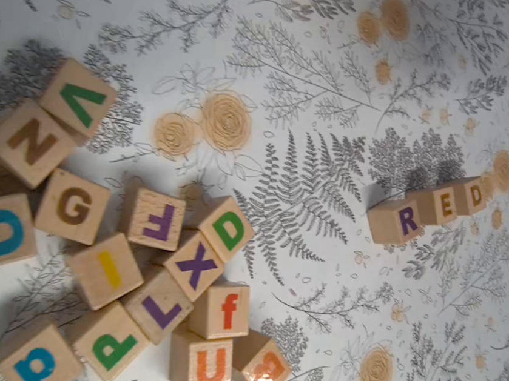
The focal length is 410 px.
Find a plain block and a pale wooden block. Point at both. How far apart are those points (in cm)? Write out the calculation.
Plain block: pixel (73, 205), depth: about 21.0 cm
Pale wooden block: pixel (37, 362), depth: about 19.9 cm
Gap in the image plane: about 7.3 cm
Depth gap = 21.0 - 19.9 = 1.1 cm
Distance = sqrt(gap in the image plane^2 + depth gap^2) = sqrt(7.3^2 + 1.1^2) = 7.4 cm
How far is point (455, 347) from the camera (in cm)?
41.5
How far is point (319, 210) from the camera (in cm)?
33.2
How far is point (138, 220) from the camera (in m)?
0.227
